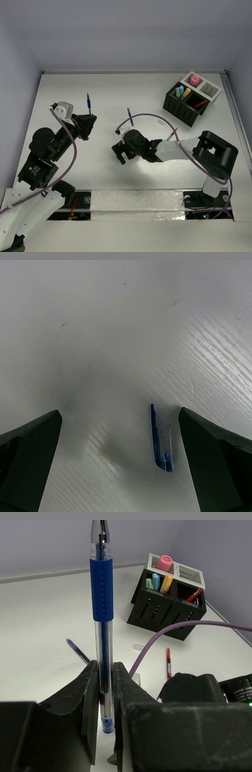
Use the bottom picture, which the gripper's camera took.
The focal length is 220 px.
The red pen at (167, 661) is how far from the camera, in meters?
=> 0.590 m, roughly.
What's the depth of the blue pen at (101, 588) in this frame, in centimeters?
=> The blue pen at (101, 588) sits about 9.9 cm away.
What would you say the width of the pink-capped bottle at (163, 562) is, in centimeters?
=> 4.1 cm
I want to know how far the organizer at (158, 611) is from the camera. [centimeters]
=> I'd estimate 59.5 cm.
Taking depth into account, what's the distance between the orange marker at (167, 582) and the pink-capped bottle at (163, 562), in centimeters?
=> It comes to 7.7 cm.
